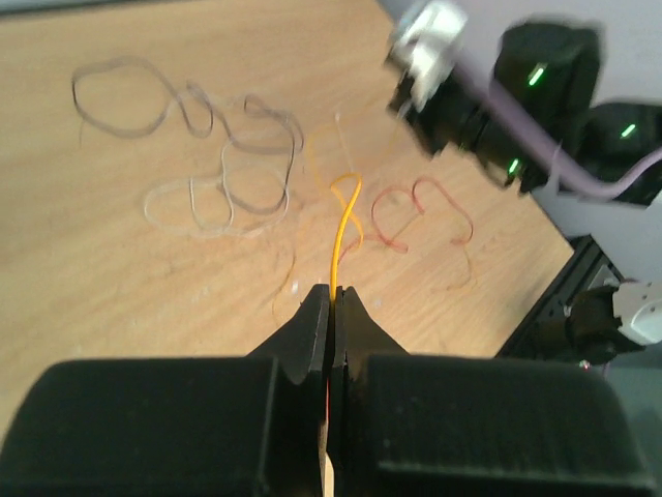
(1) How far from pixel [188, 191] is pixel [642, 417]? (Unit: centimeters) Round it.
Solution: I'd say 80 cm.
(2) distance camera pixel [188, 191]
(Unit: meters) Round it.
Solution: 0.49 m from the camera.
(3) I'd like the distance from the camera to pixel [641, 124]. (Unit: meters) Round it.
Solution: It's roughly 0.31 m from the lens.
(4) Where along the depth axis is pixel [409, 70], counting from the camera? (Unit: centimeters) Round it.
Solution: Roughly 35 cm.
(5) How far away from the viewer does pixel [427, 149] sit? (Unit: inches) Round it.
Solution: Roughly 17 in.
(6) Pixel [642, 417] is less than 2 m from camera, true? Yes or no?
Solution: Yes.
